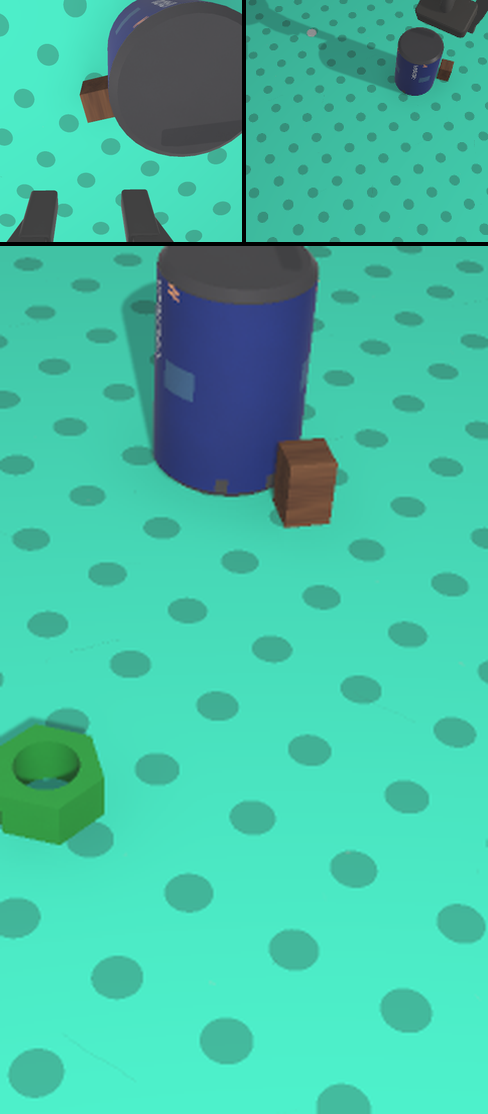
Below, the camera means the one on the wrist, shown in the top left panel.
the depth at the can at x=185, y=74? The camera is 13.5 cm from the can at x=185, y=74.
The point at x=76, y=137 and the block at x=96, y=99: which of them is farther from the lens? the point at x=76, y=137
Who's closer to the camera, the point at x=46, y=79 or the point at x=218, y=8? The point at x=218, y=8 sits closer.
What is the distance between the camera and the point at x=9, y=26? Approximately 22.6 cm.
From the camera's point of view, is the point at x=167, y=114 or the point at x=50, y=61 farther away? The more distant is the point at x=50, y=61.
What distance is the point at x=210, y=18 from the camera at? Estimated at 12.5 cm.
